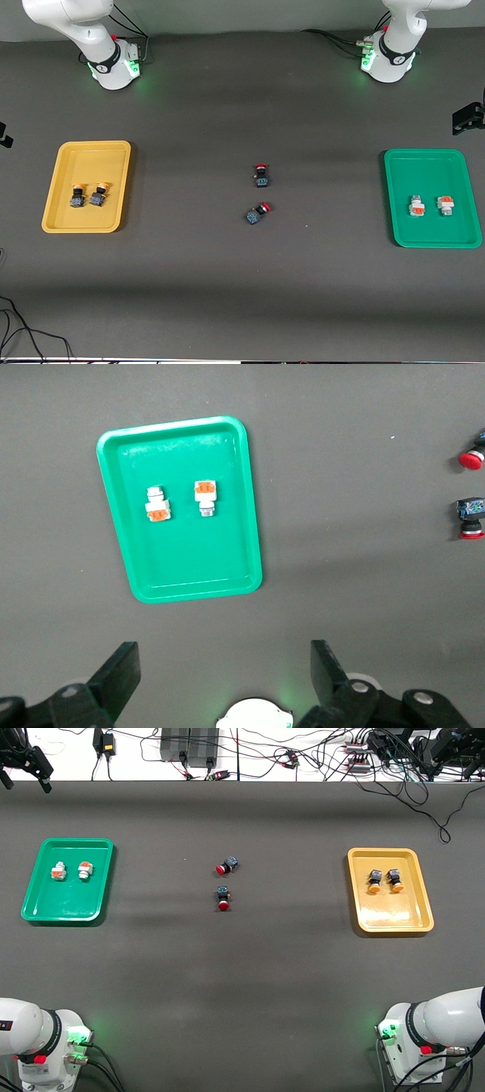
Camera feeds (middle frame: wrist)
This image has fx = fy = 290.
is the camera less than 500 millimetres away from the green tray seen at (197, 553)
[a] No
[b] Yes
[a]
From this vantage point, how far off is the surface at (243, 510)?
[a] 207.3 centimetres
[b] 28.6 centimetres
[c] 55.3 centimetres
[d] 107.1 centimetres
[c]
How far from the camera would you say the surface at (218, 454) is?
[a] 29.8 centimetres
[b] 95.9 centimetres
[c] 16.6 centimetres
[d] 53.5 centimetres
[d]
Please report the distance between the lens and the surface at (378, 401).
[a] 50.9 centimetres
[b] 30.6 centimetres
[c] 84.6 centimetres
[a]
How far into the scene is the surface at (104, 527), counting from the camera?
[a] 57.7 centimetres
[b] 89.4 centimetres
[a]
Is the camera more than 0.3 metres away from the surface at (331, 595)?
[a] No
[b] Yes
[b]
